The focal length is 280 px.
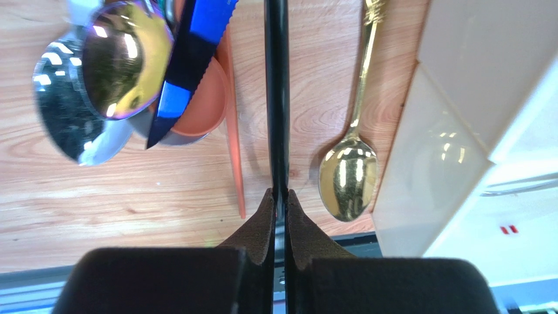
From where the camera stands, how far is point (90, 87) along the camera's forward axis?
11.7 centimetres

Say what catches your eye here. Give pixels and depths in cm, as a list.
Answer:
- orange bowl [202,104]: 13.6 cm
- silver spoon [65,111]: 12.6 cm
- blue knife [190,59]: 11.6 cm
- rainbow spoon [124,59]: 11.1 cm
- bench [131,189]: 20.8 cm
- gold spoon [348,177]: 19.1 cm

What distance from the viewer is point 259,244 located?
0.257 feet

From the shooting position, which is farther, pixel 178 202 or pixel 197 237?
pixel 197 237

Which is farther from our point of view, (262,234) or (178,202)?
(178,202)

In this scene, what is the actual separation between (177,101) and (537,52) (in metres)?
0.130

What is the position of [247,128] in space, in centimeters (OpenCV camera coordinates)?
(-2.2, -1.9, 17.4)

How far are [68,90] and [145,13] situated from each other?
4.9 centimetres

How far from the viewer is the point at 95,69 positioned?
4.45 inches

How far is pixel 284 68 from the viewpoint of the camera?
3.80 inches

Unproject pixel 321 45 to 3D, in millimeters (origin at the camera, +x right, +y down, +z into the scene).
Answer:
(19, -56, 138)

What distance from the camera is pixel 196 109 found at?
13.8cm

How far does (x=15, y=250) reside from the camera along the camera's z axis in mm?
258

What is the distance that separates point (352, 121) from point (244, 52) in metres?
0.080

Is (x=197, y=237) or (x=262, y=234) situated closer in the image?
(x=262, y=234)

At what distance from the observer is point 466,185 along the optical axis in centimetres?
12.1

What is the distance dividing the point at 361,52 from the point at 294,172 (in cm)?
9.8

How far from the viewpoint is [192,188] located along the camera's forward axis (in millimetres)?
214
